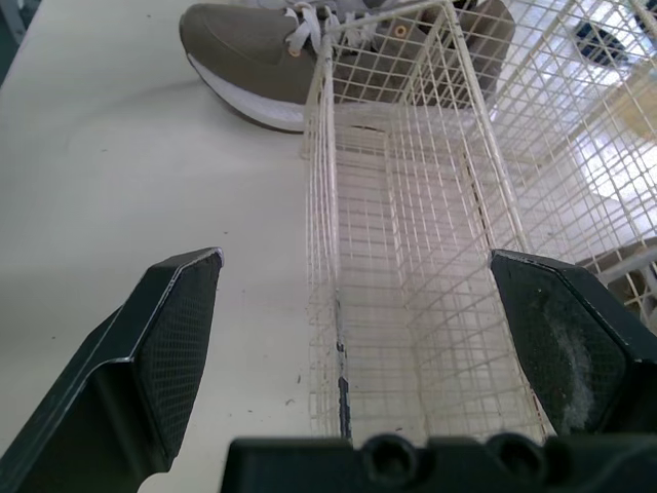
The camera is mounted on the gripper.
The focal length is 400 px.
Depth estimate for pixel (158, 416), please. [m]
0.065 m
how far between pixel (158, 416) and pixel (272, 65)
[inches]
10.4 in
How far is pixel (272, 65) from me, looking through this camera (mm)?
277 mm
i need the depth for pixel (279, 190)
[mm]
274 mm
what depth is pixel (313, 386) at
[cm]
21.5 cm
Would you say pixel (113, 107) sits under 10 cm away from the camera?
no
